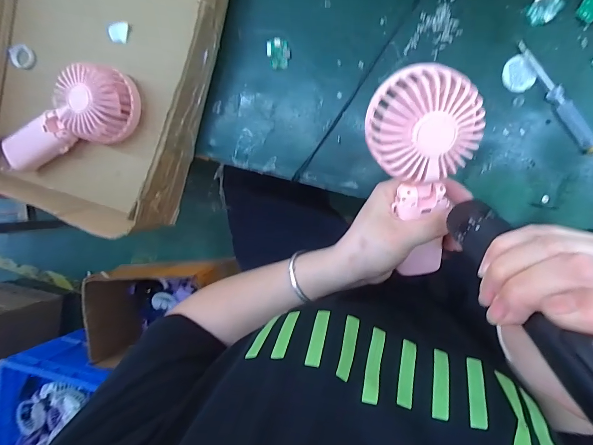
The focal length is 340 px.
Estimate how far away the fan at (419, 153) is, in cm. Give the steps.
Opposite edges: (463, 74), (399, 274)
Physical size ≈ 17.9 cm
Size in the image = √((463 − 399)² + (274 − 74)²) = 210 px
Distance = focal length × physical size / size in the image = 340 × 17.9 / 210 = 29.0 cm
